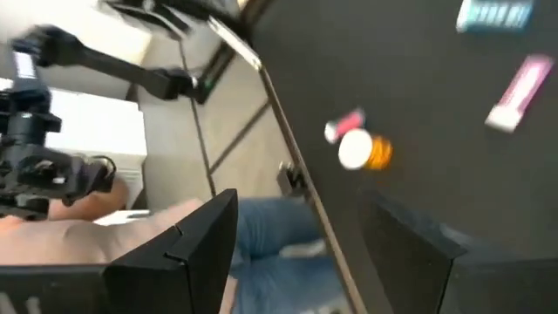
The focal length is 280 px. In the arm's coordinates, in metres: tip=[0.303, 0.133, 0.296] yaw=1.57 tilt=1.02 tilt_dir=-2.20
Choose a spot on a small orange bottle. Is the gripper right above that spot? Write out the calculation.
Small orange bottle: at (364, 148)
Going straight down, the gripper lands at: (517, 201)
Error right in the image ≈ -0.135 m
Error up in the image ≈ 0.067 m
Image right, in the arm's axes = (cos(yaw), sin(yaw)) = (cos(1.57), sin(1.57)) = (0.001, 1.000)
Image up, in the arm's axes = (-sin(yaw), cos(yaw)) = (-1.000, 0.001)
Move = error right × image right + error up × image up = -0.135 × (0.001, 1.000) + 0.067 × (-1.000, 0.001) = (-0.067, -0.135) m
New position = tip + move = (0.303, 0.133) + (-0.067, -0.135) = (0.236, -0.002) m
Distance to move = √((-0.067)² + (-0.135)²) = 0.151 m
Lined up (within 0.02 m)? 0.151 ≥ 0.02, so no
